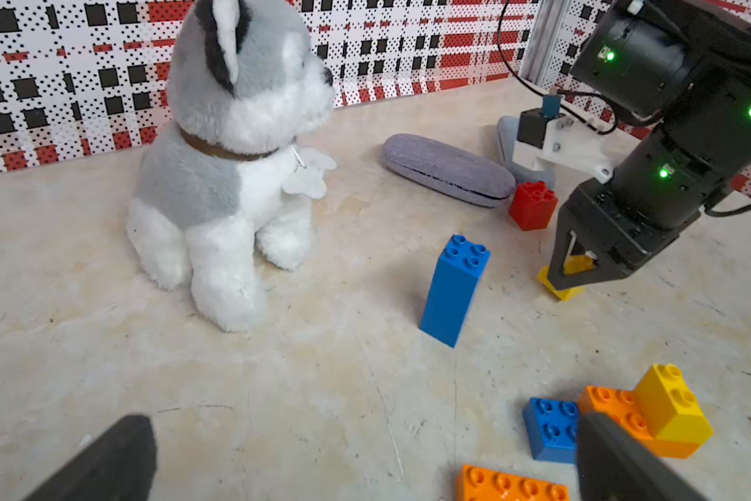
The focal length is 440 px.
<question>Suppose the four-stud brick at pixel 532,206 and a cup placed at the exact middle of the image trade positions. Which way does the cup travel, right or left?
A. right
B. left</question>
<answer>A.</answer>
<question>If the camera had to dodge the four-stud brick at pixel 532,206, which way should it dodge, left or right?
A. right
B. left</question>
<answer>B.</answer>
